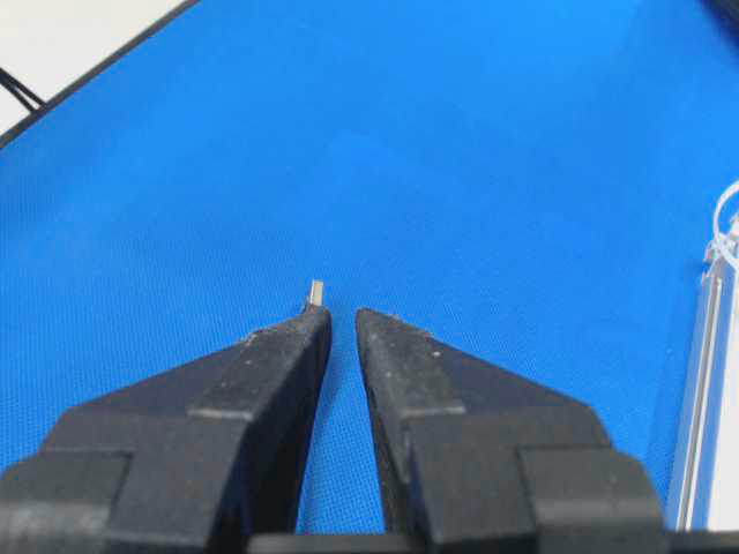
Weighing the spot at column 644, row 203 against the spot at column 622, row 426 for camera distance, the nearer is the spot at column 622, row 426.
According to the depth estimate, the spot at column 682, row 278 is 31.2 cm from the camera.
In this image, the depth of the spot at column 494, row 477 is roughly 7.3 cm.
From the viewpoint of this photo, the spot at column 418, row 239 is 30.1 cm away.
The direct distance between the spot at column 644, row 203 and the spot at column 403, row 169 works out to 11.0 cm.
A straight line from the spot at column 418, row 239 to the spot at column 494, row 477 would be 23.1 cm long.
